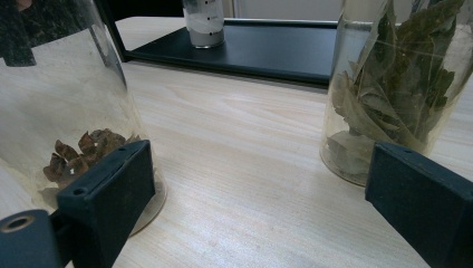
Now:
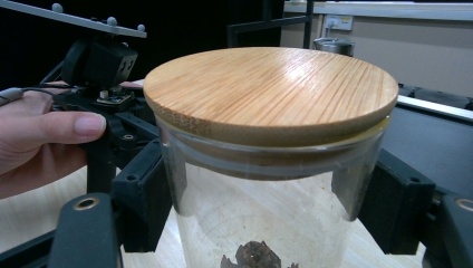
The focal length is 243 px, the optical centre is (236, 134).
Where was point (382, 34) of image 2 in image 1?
out of view
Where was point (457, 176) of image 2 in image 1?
[310, 64]
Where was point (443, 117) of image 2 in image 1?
[311, 27]
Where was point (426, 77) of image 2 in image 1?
[331, 14]
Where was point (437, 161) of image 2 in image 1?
[298, 57]
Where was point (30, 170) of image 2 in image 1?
out of view
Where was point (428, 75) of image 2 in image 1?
[332, 12]
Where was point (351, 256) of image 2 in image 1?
[213, 136]
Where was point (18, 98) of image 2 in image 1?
out of view
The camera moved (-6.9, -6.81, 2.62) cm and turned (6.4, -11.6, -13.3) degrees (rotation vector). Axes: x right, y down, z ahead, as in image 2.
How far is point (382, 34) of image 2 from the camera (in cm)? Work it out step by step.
Same point in image 1: out of view, so can't triangulate
Estimated depth ≈ 143.6 cm
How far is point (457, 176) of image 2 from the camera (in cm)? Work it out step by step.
Same point in image 1: (310, 64)
Lens distortion: small
With the camera's turn undone = (310, 64) rotated by (-6.4, 11.6, 13.3) degrees = (378, 113)
Disparity in x = 378 − 457 = -79 px
Pixels from centre = 378 − 236 = 142 px
Depth = (focal length × move right − pixels from centre × move ahead) / disparity = (243 × (-6.9) − 142 × 2.62) / (-79) = (-1676.7 − 372.04) / (-79) = -2048.74 / (-79) = 25.9 cm
